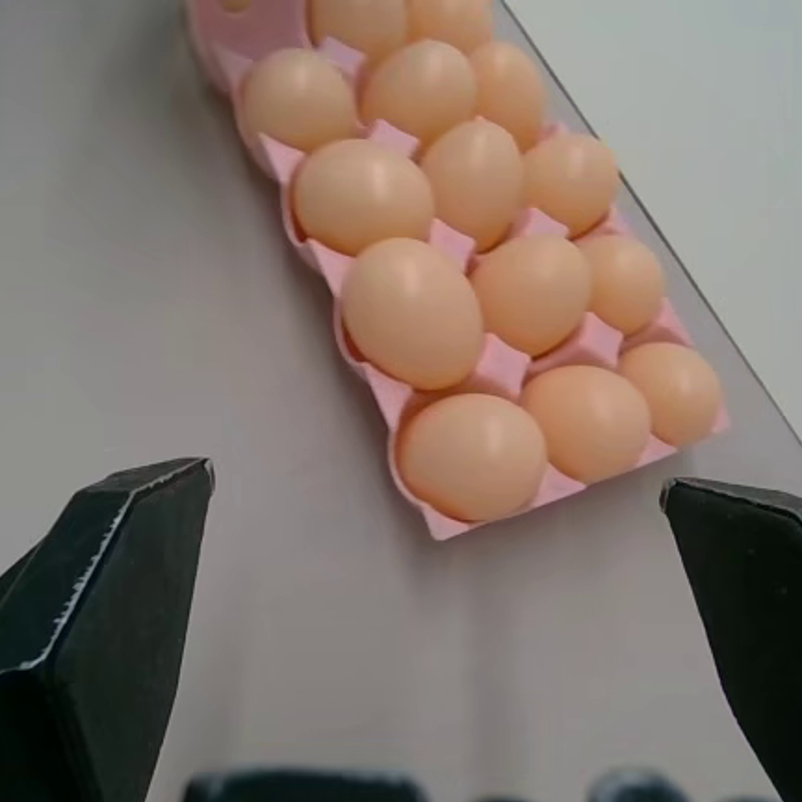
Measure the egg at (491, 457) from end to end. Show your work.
True size ~ 4.4 cm
Edge pixels: (396, 457), (546, 457)
Apparent size = 546 - 396 = 150 px
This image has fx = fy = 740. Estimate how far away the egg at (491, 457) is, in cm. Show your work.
Depth = focal length * true size / apparent size = 740 * 4.4 / 150 = 21.7 cm
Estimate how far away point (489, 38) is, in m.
0.32
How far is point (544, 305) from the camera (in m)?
0.24
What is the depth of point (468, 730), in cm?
21.3
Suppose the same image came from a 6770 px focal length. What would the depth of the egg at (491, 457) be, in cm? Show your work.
Depth = focal length * true size / apparent size = 6770 * 4.4 / 150 = 198.6 cm
